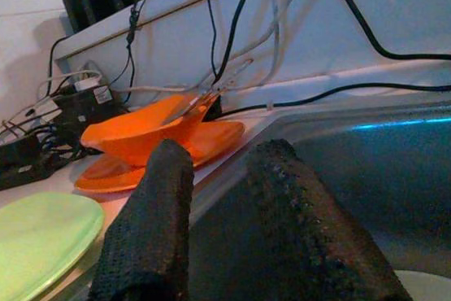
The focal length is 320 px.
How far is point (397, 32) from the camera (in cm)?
38.0
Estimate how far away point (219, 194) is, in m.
0.315
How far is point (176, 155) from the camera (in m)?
0.093
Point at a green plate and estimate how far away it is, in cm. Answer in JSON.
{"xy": [19, 255], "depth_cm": 29.4}
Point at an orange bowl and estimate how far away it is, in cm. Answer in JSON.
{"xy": [126, 128], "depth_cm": 49.9}
